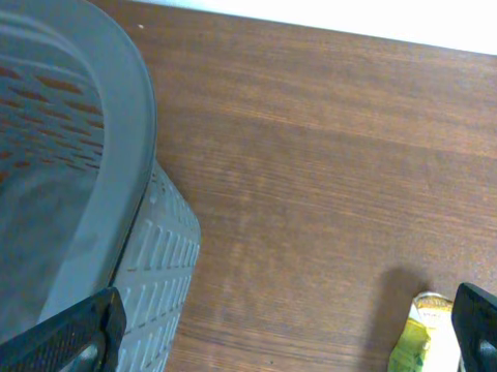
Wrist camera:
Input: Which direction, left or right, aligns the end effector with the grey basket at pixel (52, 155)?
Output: From what I can see, left.
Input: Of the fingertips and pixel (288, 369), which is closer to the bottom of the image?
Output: Pixel (288, 369) is closer to the bottom edge than the fingertips.
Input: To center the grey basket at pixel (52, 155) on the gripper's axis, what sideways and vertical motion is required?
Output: Move the gripper 25.6 cm to the left and 5.4 cm down.
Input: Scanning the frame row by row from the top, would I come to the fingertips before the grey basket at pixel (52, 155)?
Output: No.
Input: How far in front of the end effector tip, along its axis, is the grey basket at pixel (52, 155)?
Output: 26.3 cm from the fingertips.
